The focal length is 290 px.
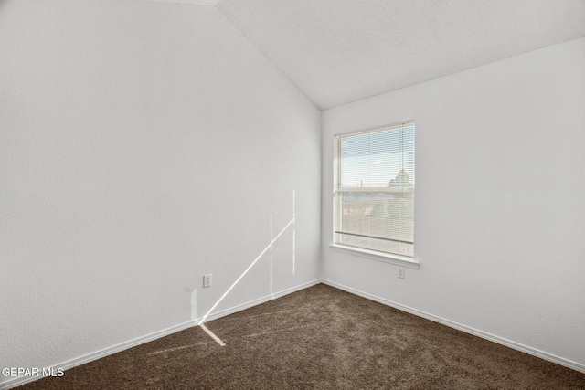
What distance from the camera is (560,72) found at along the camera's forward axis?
80.1 inches

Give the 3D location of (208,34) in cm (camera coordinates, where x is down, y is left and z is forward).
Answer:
(-149, 78, 268)

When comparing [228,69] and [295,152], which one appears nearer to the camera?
[228,69]

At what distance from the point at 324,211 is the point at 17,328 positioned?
2959 millimetres

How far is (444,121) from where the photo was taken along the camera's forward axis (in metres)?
2.61

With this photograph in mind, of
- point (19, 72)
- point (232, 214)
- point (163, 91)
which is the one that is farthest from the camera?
point (232, 214)

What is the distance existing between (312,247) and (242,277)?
106cm

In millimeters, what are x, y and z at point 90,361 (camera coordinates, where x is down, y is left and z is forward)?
(1181, 1430, 2049)

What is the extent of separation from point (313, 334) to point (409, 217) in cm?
148

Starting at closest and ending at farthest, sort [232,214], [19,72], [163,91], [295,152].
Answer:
1. [19,72]
2. [163,91]
3. [232,214]
4. [295,152]

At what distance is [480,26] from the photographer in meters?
2.12

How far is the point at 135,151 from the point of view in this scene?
7.39 ft

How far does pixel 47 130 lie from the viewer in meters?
1.90

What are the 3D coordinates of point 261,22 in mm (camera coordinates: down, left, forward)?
(-1640, 291, 2740)

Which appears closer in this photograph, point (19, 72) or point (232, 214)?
point (19, 72)

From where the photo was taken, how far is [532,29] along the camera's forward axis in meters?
2.01

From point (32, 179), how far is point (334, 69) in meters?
2.68

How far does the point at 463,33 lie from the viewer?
220 cm

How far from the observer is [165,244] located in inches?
95.1

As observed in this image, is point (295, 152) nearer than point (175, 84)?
No

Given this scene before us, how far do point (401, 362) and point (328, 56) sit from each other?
8.93 feet

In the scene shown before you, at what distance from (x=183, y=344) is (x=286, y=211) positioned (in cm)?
166

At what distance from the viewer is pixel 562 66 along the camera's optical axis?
2029 millimetres
